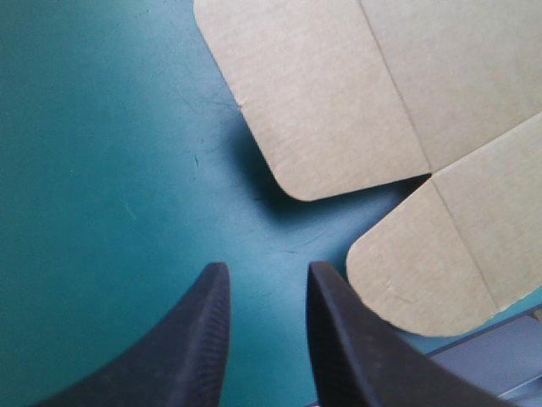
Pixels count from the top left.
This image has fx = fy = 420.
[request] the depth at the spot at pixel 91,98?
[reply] That's 0.292 m.
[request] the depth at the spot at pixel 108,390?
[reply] That's 0.061 m.
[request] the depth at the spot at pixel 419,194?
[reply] That's 0.246 m.
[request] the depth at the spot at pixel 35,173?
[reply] That's 0.277 m.
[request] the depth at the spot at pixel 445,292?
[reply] That's 0.244 m.
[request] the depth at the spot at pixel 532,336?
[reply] That's 0.261 m.
